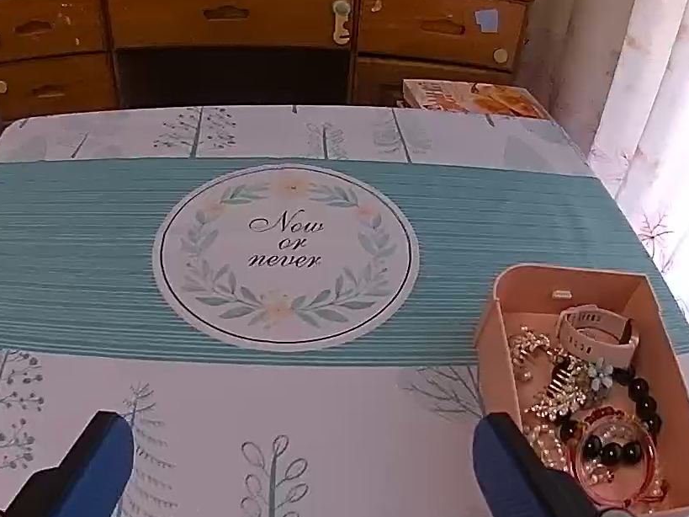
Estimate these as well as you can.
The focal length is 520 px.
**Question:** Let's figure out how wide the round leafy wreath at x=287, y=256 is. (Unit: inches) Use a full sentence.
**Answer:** The physical width of the round leafy wreath at x=287, y=256 comes out to 7.8 in.

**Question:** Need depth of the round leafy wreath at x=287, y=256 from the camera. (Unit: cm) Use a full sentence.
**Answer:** Along the camera's viewing axis, the round leafy wreath at x=287, y=256 is 37.9 cm out.

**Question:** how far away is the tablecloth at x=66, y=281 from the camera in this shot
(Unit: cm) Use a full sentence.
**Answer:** In camera coordinates, the tablecloth at x=66, y=281 has a depth of 35.6 cm.

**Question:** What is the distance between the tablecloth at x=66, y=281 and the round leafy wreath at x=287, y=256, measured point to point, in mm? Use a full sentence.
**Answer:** The vector from the tablecloth at x=66, y=281 to the round leafy wreath at x=287, y=256 has a length of 167 mm.

